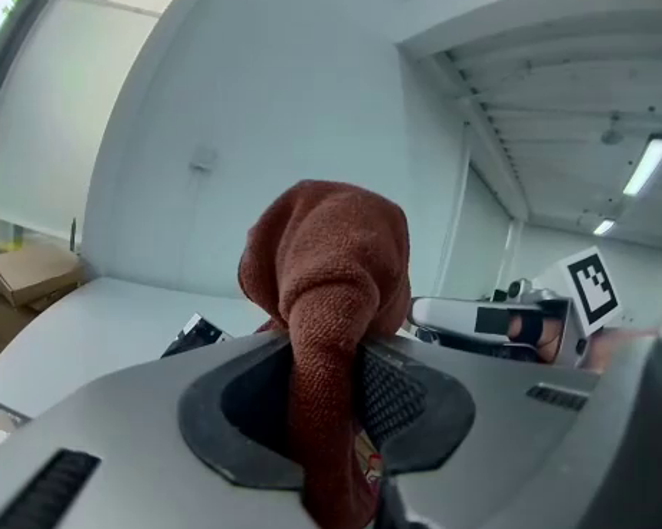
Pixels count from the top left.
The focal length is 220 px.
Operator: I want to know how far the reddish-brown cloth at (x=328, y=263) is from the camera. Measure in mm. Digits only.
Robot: 91
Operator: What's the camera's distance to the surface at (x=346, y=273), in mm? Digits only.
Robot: 90
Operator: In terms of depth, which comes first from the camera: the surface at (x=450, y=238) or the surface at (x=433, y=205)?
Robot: surface at (x=433, y=205)
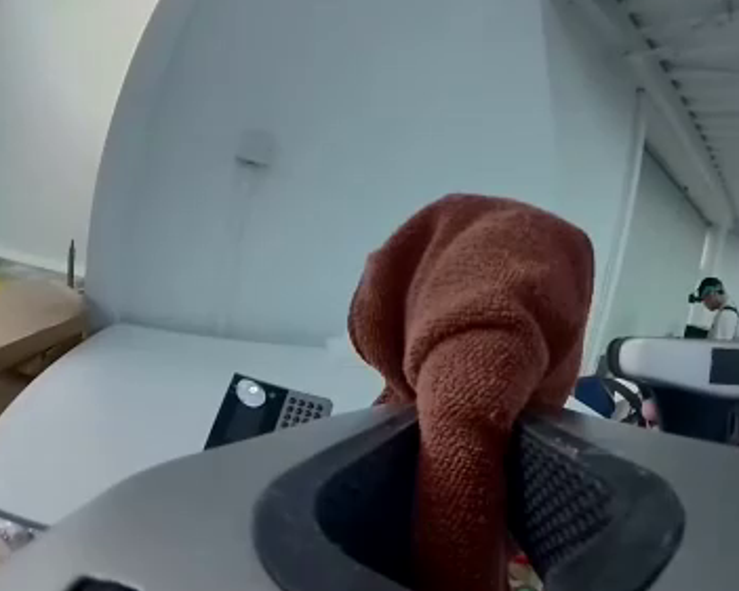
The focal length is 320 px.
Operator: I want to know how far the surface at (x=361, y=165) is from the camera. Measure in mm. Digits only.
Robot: 884
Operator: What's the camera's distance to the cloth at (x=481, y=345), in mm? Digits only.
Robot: 86
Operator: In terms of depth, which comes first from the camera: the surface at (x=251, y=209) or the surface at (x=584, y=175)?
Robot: surface at (x=251, y=209)
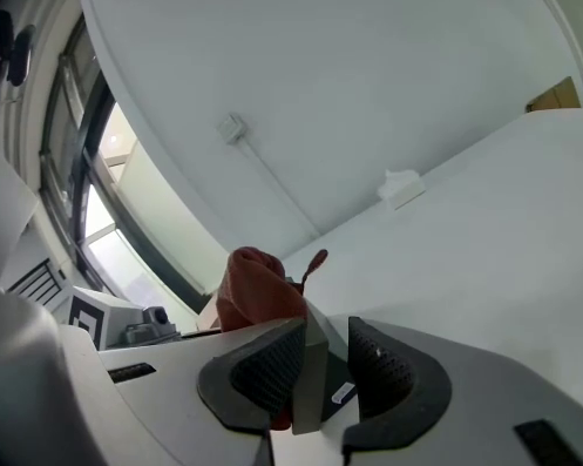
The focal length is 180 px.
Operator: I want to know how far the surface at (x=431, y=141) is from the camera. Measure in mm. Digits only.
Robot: 426
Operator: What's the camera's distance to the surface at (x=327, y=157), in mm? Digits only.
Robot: 542
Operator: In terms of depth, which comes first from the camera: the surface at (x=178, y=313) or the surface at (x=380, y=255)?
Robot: surface at (x=380, y=255)
